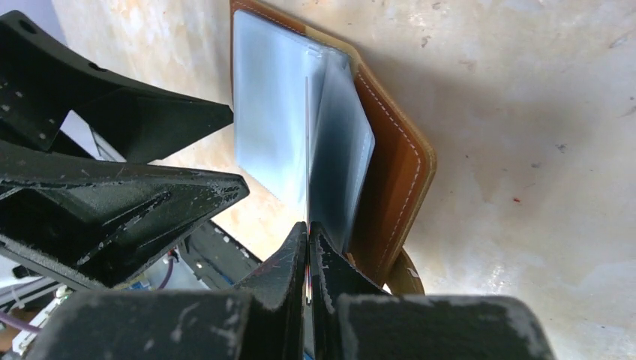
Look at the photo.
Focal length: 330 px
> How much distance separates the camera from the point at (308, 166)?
6.3 inches
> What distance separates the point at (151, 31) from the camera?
10.7 inches
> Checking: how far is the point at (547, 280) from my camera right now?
4.4 inches
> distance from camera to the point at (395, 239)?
4.8 inches
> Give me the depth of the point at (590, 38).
3.2 inches
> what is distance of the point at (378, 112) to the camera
4.9 inches
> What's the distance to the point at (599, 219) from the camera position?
3.7 inches
